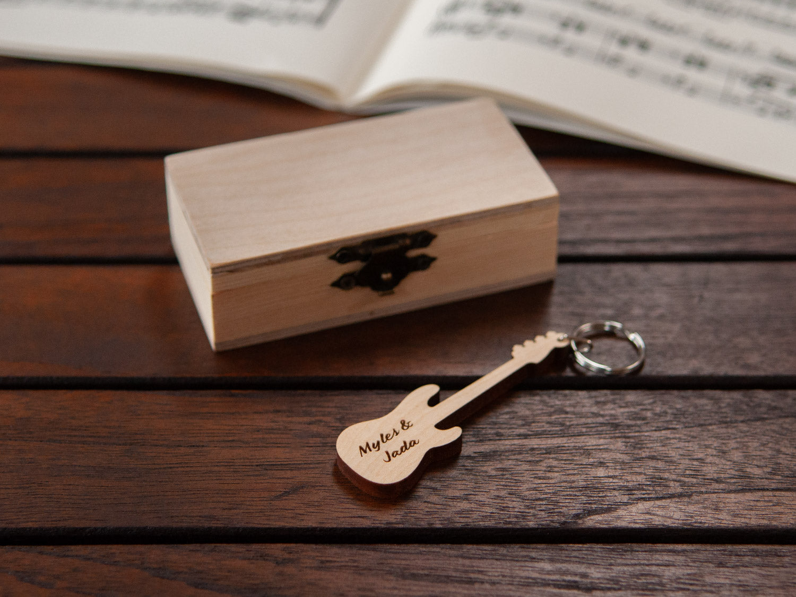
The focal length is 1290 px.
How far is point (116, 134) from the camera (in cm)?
45.5
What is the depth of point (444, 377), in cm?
37.1
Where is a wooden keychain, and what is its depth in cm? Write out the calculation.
Position in the image: (437, 421)
Opposite edges: (344, 471), (623, 326)
Span in the image = sqrt((623 - 344)^2 + (471 - 326)^2) = 314 px
True span: about 8.6 cm
Distance from the camera = focal length * true span / span in the image = 1290 * 8.6 / 314 = 35.3 cm
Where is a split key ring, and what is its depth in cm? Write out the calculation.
Position in the image: (604, 329)
Opposite edges: (562, 338), (646, 353)
Span in the image = sqrt((646 - 562)^2 + (353 - 338)^2) = 85 px
True span: about 2.5 cm
Distance from the camera = focal length * true span / span in the image = 1290 * 2.5 / 85 = 37.9 cm
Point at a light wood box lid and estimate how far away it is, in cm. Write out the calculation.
Position in the image: (353, 181)
Opposite edges: (181, 207), (531, 156)
Span in the image = sqrt((531 - 181)^2 + (207 - 156)^2) = 354 px
True span: about 10.7 cm
Distance from the camera = focal length * true span / span in the image = 1290 * 10.7 / 354 = 39.0 cm
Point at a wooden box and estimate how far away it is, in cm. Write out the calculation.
Position in the image: (360, 219)
Opposite edges: (175, 248), (554, 191)
Span in the image = sqrt((554 - 175)^2 + (248 - 191)^2) = 383 px
True span: about 11.5 cm
Distance from the camera = focal length * true span / span in the image = 1290 * 11.5 / 383 = 38.7 cm
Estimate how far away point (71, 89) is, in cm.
47.7
